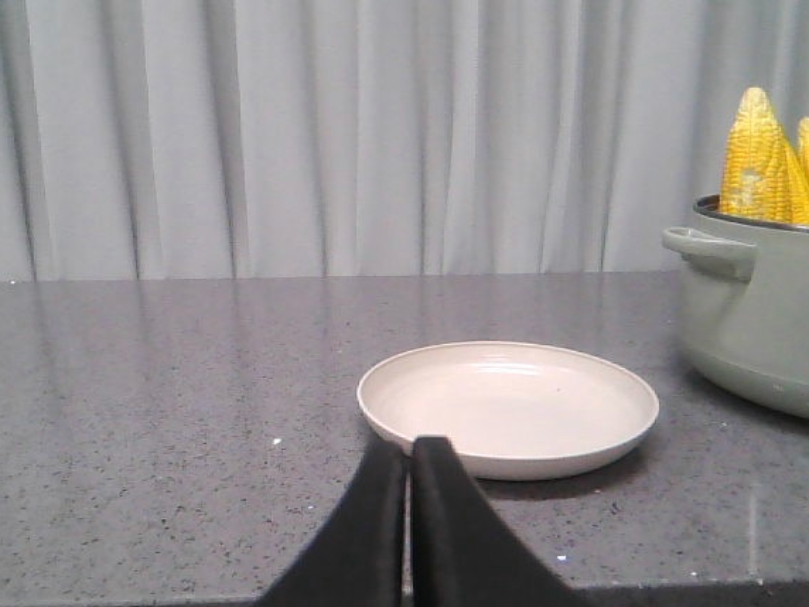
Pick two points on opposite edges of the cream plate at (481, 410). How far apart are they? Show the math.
Real span ≈ 18.8 cm
Edges: (362, 410), (658, 410)
Apparent span = 658 - 362 = 296 px
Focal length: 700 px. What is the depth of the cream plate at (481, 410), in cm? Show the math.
Distance = focal length × real span / apparent span = 700 × 18.8 / 296 = 44.5 cm
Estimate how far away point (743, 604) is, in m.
0.326
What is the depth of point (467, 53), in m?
0.845
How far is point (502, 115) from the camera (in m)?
0.890
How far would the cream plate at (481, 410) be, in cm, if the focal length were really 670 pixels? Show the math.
Distance = focal length × real span / apparent span = 670 × 18.8 / 296 = 42.6 cm
